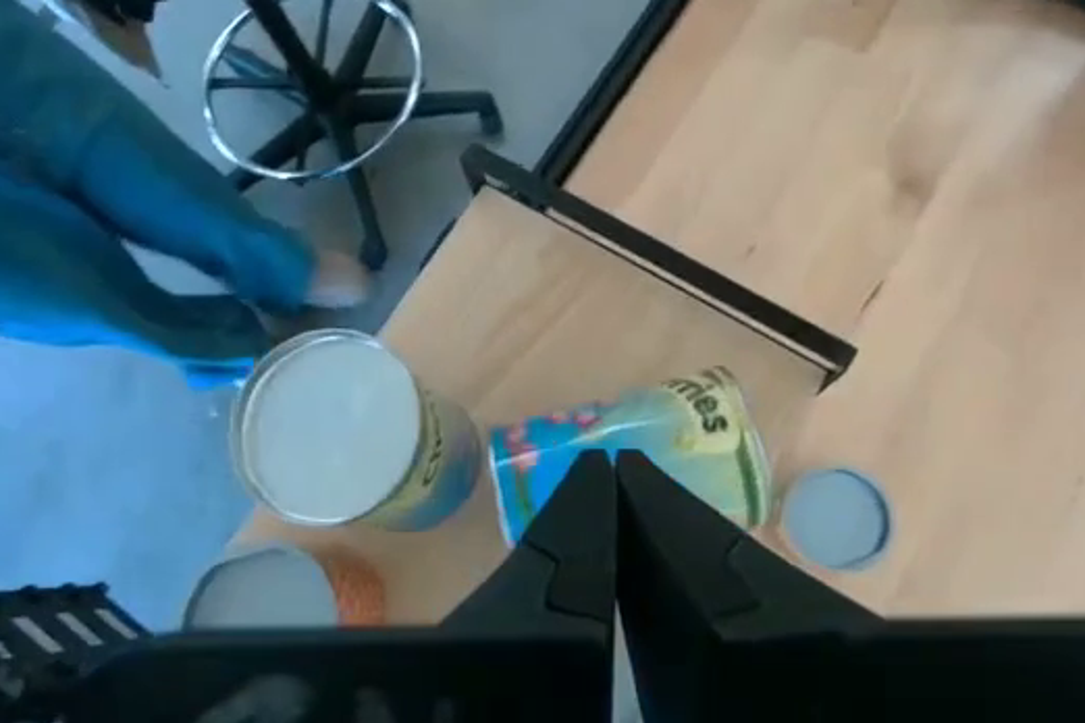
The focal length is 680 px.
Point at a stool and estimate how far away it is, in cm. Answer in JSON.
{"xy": [348, 100], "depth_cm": 133.0}
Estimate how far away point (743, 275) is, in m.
0.48
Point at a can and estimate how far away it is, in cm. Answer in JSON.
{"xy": [352, 443], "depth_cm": 22.7}
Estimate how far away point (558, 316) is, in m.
0.33
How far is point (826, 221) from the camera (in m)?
0.49
